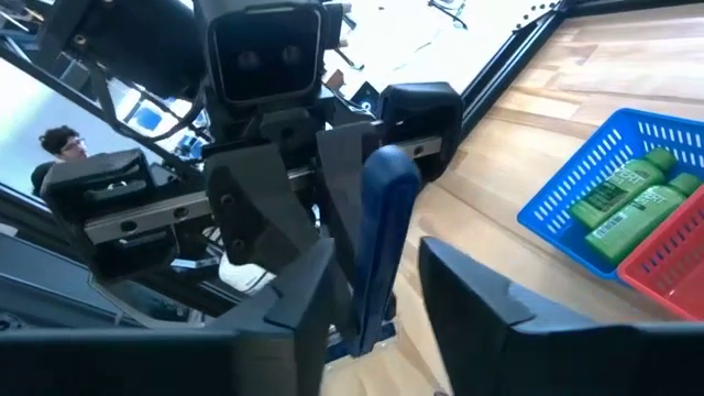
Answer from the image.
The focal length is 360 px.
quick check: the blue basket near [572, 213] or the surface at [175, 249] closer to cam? the surface at [175, 249]
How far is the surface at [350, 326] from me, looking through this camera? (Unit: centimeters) 11.6 centimeters
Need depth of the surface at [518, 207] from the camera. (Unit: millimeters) 450 millimeters
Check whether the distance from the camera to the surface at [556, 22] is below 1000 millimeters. yes
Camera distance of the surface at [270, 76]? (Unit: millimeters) 157 millimeters
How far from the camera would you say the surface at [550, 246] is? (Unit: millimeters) 391 millimeters
